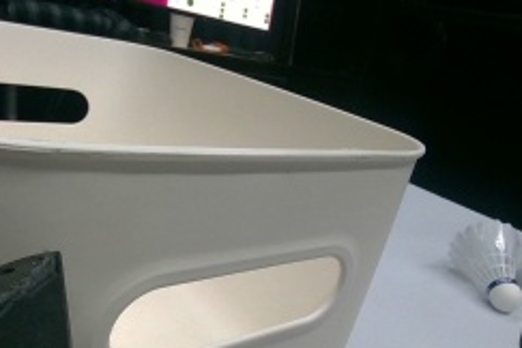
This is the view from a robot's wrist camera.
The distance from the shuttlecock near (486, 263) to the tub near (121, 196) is 39.9 cm.
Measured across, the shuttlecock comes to 5.2 cm.
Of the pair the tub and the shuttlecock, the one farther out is the shuttlecock.
